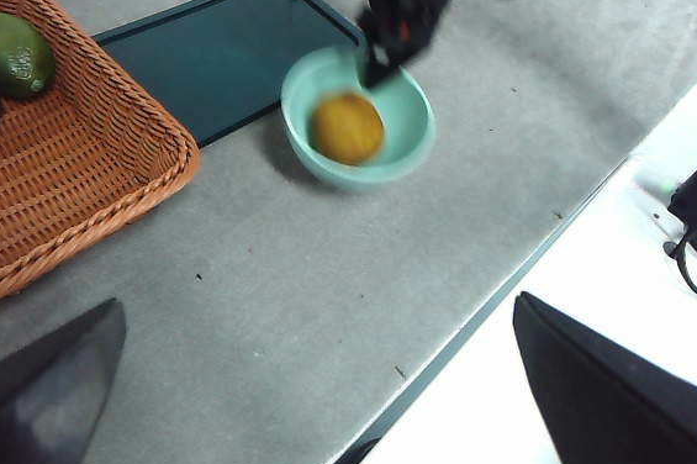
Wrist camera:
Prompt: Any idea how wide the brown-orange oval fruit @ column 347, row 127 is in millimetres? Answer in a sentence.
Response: It's about 61 millimeters across.

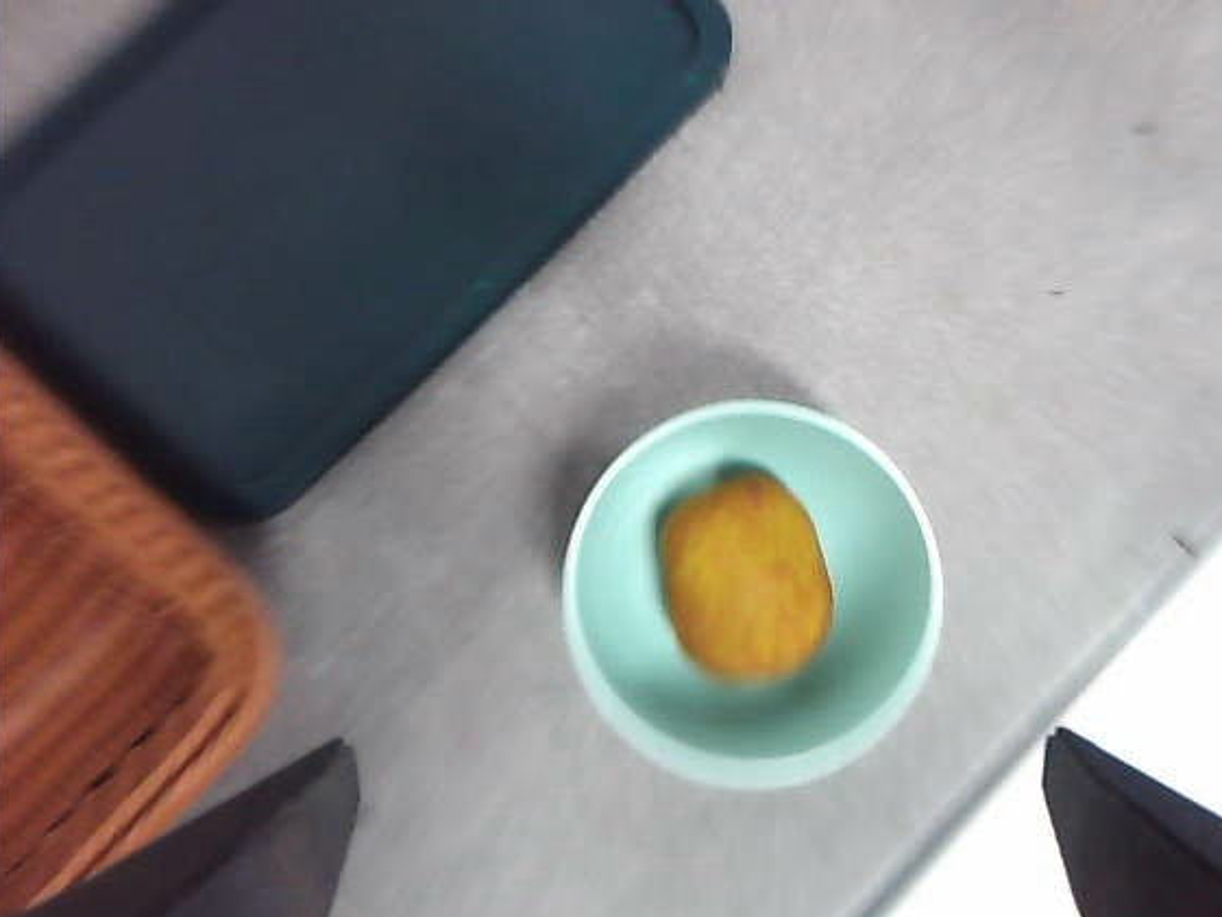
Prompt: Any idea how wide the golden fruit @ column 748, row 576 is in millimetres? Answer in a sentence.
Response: It's about 54 millimeters across.

